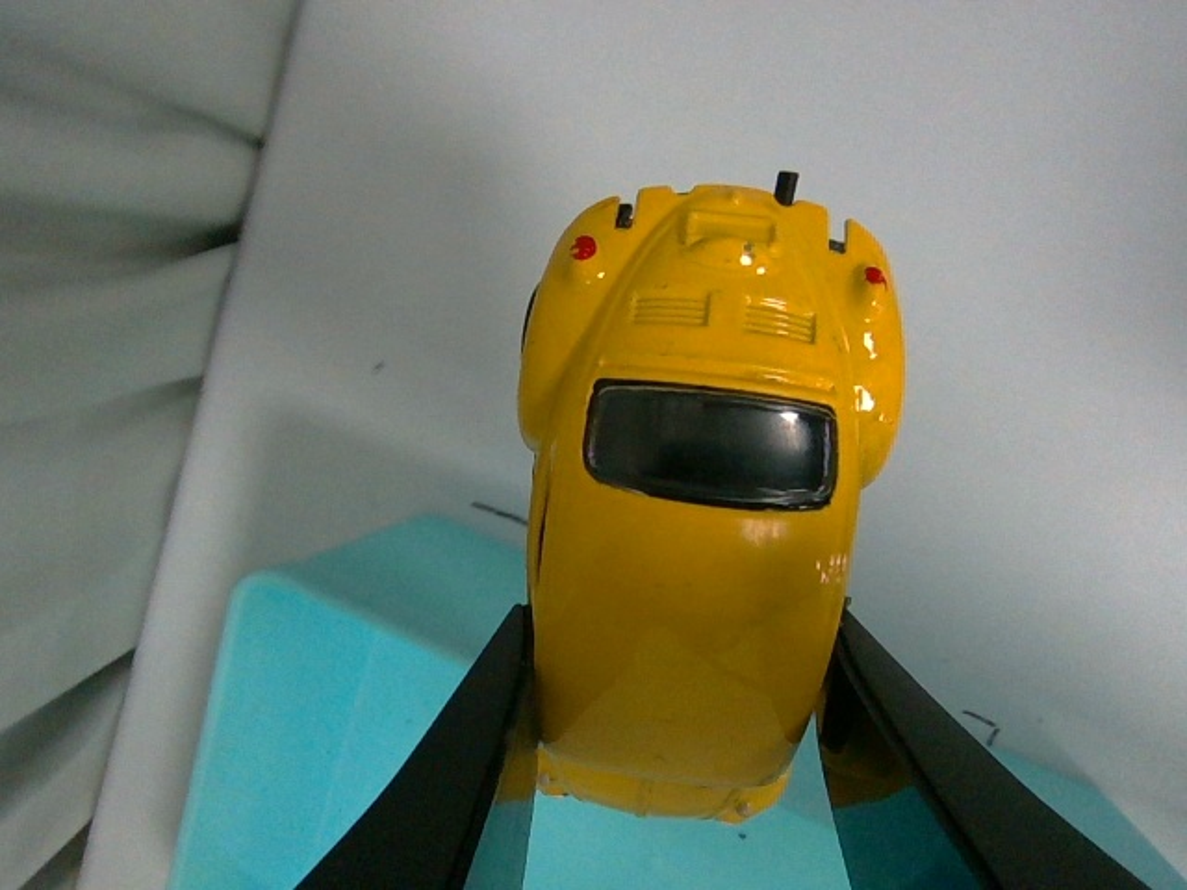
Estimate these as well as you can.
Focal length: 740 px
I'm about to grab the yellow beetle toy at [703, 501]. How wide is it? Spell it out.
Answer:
Four centimetres.
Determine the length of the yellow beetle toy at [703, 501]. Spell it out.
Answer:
Eight centimetres.
